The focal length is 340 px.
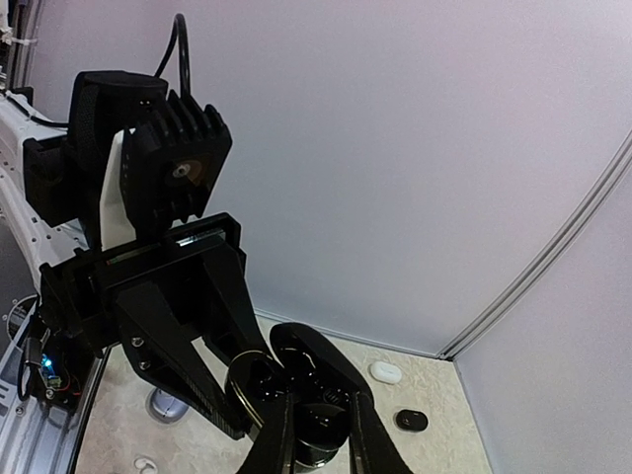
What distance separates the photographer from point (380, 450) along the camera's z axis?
0.204 ft

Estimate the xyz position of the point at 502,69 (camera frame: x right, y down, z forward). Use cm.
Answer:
(27.9, -25.1, 41.3)

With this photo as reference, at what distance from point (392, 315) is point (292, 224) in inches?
12.17

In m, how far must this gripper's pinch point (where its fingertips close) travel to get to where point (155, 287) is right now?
0.088

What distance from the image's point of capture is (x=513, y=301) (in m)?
0.668

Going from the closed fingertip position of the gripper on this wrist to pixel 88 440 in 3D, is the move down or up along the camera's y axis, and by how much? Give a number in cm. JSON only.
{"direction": "down", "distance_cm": 18.1}

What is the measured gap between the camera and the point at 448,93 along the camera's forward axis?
1.430 feet

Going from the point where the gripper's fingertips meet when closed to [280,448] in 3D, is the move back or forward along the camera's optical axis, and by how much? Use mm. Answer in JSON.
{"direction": "back", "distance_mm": 28}

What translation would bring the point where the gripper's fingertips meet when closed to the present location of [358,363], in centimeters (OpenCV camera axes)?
(7.6, 18.5, 49.9)

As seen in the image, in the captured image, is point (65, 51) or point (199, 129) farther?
point (65, 51)

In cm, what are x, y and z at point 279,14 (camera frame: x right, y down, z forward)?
(-4.7, -27.8, 35.9)

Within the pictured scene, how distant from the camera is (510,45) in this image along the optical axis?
39.1 cm

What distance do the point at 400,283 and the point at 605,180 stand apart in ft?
1.642

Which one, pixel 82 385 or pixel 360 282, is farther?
pixel 360 282

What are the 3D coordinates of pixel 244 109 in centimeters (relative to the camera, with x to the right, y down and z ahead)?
(-9.9, -17.2, 42.9)

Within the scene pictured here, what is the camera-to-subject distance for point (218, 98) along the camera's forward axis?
1.367 ft

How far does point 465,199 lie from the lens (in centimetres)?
54.2

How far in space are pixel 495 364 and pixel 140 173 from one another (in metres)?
0.778

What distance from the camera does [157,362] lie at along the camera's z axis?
0.481ft

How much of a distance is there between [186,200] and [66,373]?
1.133ft

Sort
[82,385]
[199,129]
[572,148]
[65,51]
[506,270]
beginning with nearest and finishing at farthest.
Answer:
[199,129] → [82,385] → [65,51] → [572,148] → [506,270]

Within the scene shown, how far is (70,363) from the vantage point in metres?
0.313

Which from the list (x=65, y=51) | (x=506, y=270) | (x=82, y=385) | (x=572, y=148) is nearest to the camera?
(x=82, y=385)

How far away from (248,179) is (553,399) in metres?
0.682

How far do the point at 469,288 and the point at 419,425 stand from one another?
1.006 ft

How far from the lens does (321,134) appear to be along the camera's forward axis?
46.2 centimetres
